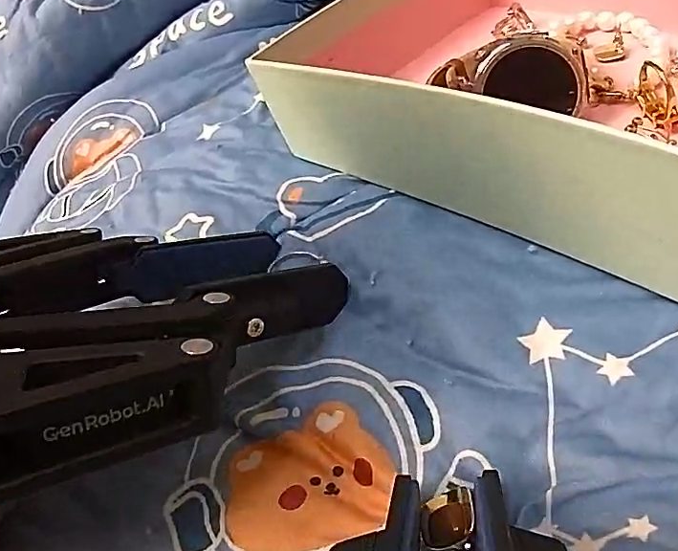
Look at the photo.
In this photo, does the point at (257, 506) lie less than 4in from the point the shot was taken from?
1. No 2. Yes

1.

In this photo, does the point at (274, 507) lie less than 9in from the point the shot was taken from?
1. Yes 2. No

1.

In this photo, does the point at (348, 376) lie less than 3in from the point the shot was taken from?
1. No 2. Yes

1.

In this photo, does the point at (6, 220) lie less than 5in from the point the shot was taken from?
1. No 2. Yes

1.

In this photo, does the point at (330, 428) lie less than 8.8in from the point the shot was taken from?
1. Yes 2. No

1.

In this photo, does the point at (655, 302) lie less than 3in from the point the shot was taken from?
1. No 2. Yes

1.

